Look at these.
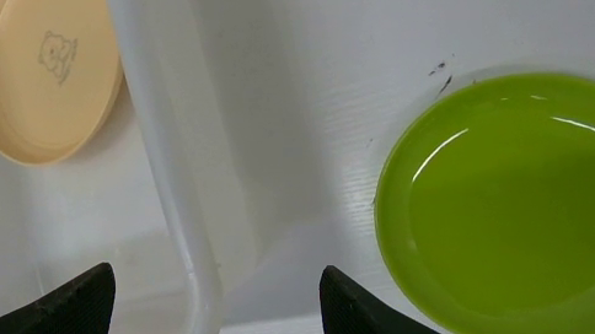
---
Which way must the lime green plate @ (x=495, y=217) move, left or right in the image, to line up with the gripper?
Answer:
left
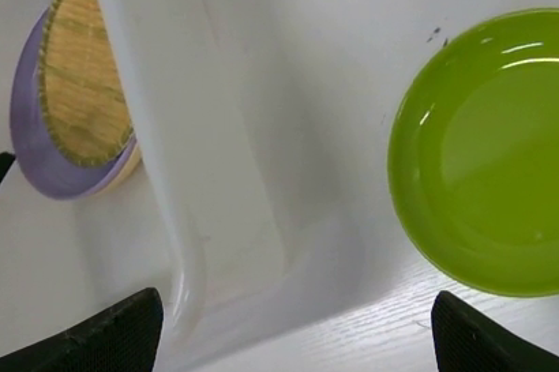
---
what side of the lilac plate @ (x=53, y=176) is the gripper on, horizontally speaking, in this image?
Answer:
right
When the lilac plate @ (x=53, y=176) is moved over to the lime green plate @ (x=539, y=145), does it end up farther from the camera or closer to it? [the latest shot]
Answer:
closer
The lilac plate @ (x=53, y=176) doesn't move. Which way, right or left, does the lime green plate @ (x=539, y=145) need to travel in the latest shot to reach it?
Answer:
left
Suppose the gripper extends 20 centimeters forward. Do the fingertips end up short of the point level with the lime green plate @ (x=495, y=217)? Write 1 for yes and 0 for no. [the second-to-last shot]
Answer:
0
